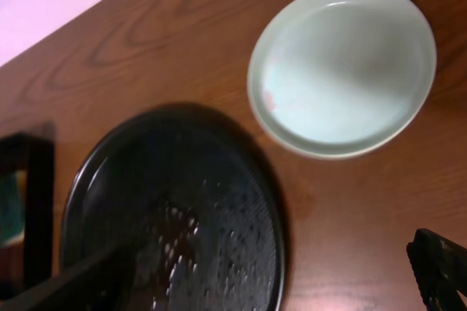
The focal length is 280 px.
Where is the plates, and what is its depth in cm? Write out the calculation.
Location: (345, 70)
Edge pixels: (247, 79), (433, 79)
Apparent size = 433 - 247 = 186 px
Physical size ≈ 18.6 cm
Depth = focal length * physical size / apparent size = 280 * 18.6 / 186 = 28.0 cm
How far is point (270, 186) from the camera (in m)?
0.32
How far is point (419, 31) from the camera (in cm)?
26.3
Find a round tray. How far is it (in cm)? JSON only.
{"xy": [249, 199], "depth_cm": 33.2}
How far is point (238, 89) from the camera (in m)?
0.36
